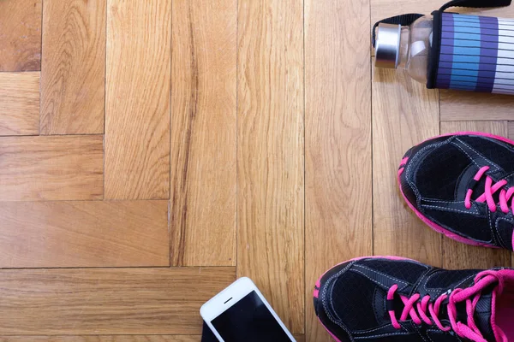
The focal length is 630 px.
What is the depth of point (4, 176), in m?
0.64
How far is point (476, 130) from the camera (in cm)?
61.6
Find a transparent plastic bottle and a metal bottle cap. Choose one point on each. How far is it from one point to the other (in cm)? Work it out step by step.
Transparent plastic bottle: at (405, 47), depth ≈ 60.5 cm
Metal bottle cap: at (387, 45), depth ≈ 59.2 cm
Offset in the image plane ≈ 2.0 cm
Depth offset = 60.5 - 59.2 = 1.3 cm
Total distance = √(offset in the image plane² + depth offset²) = √(2.0² + 1.3²) = 2.4 cm
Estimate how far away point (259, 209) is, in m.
0.63
